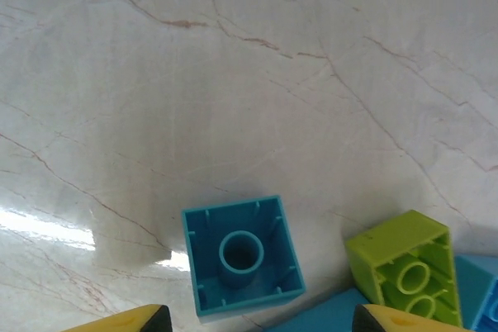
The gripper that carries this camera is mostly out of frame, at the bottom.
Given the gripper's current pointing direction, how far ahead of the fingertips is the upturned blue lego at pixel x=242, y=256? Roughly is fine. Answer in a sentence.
The upturned blue lego at pixel x=242, y=256 is 1 inch ahead.
